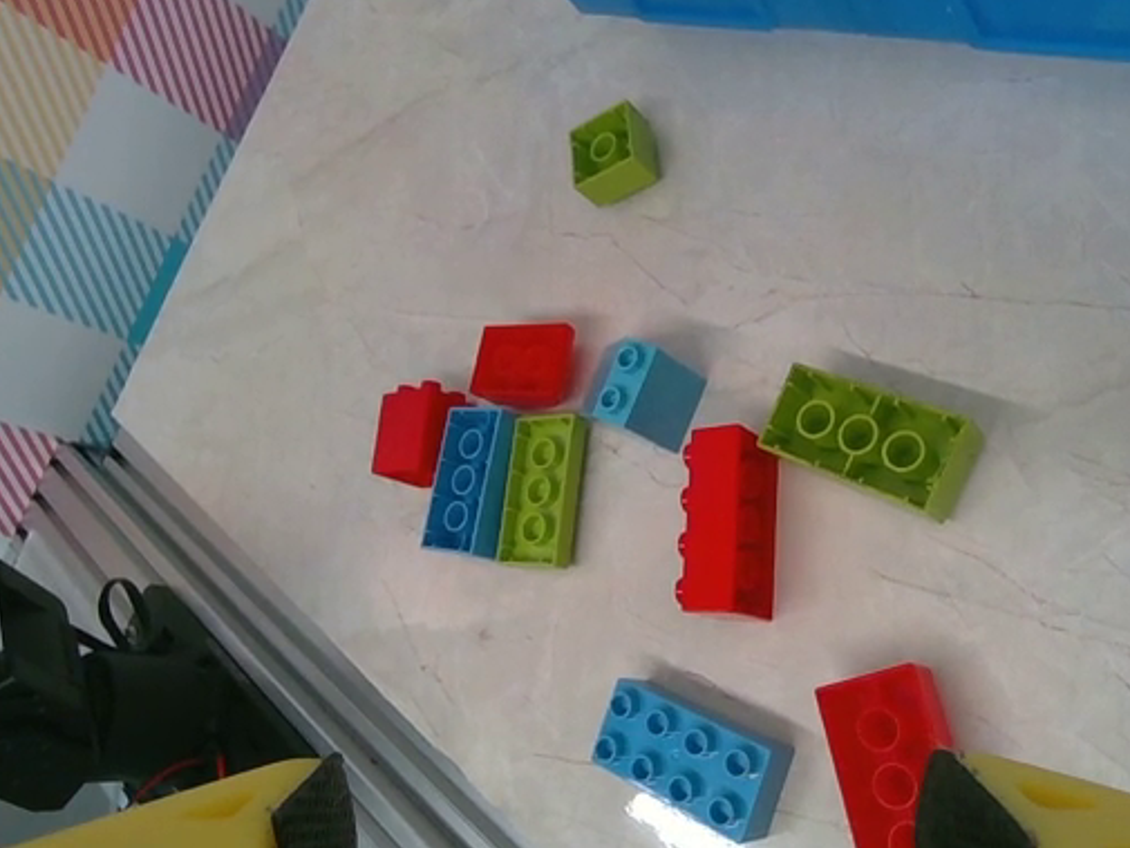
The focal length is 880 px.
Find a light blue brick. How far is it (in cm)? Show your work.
Position in the image: (692, 757)
Opposite edges: (601, 720), (777, 800)
Apparent size = √((777 − 601)² + (800 − 720)²) = 193 px
Physical size ≈ 6.6 cm
Depth = focal length × physical size / apparent size = 880 × 6.6 / 193 = 30.1 cm
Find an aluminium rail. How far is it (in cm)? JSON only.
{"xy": [361, 759], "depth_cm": 40.4}
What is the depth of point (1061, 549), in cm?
26.0
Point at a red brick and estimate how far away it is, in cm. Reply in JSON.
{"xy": [889, 781], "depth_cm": 25.2}
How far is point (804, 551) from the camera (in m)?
0.306
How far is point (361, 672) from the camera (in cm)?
41.8
